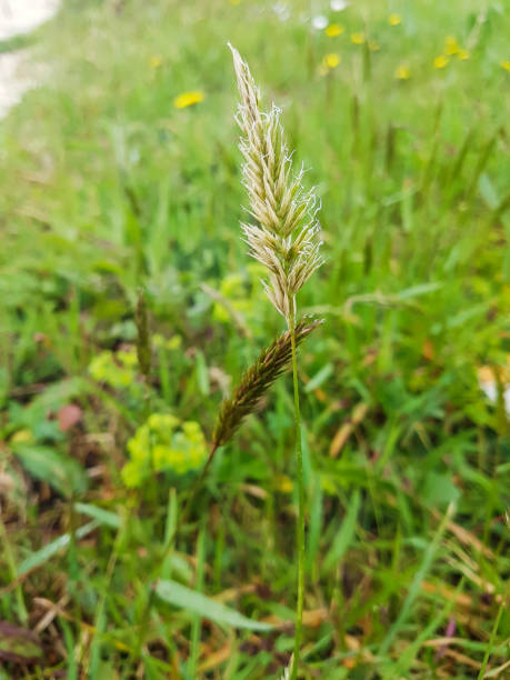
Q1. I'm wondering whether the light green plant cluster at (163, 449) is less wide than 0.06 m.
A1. Yes.

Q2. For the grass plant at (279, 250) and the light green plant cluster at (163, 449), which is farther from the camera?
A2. light green plant cluster

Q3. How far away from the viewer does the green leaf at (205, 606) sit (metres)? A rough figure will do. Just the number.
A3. 0.24

